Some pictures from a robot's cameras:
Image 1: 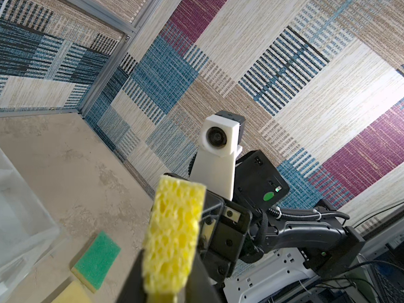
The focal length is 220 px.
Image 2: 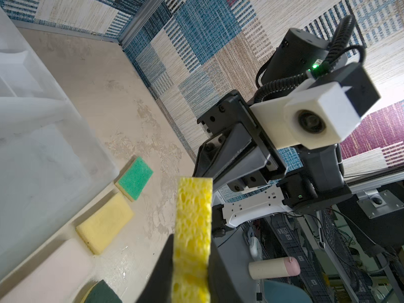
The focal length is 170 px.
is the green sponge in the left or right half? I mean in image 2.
Left
